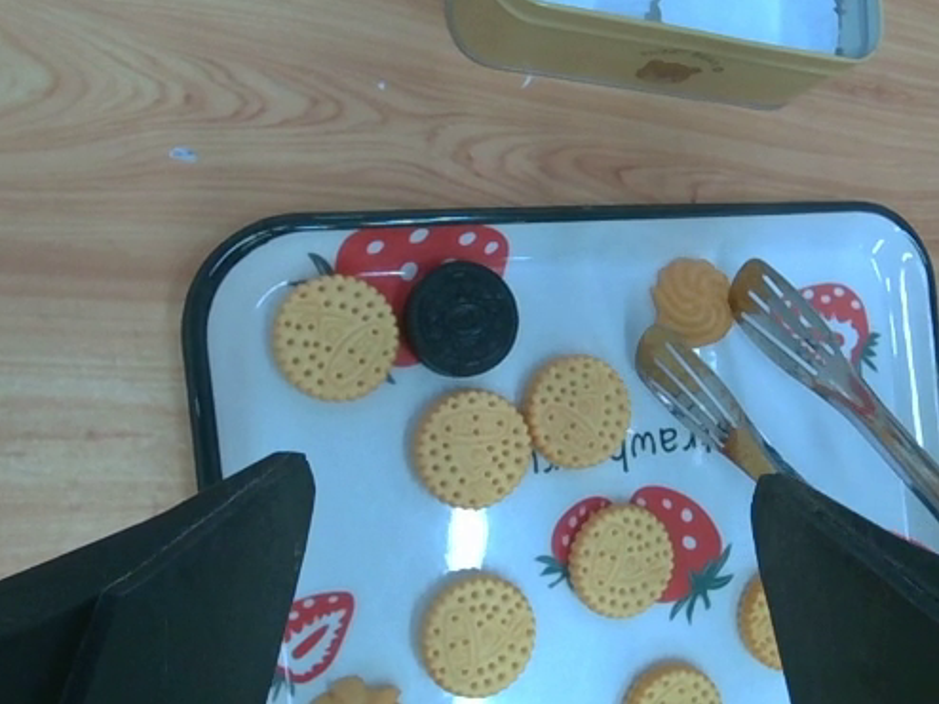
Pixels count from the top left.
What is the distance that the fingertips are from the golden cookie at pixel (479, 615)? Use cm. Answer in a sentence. The straight-line distance between the gripper tips and the golden cookie at pixel (479, 615) is 19.2 centimetres.
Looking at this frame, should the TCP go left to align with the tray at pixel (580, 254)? No.
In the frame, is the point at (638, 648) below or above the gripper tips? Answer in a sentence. In the frame, the point at (638, 648) is below the gripper tips.
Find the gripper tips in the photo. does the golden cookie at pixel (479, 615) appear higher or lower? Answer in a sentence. The golden cookie at pixel (479, 615) is lower in the photo.
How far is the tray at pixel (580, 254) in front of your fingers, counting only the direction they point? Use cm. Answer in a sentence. Along where the gripper points, the separation between its tips and the tray at pixel (580, 254) is 18.9 centimetres.
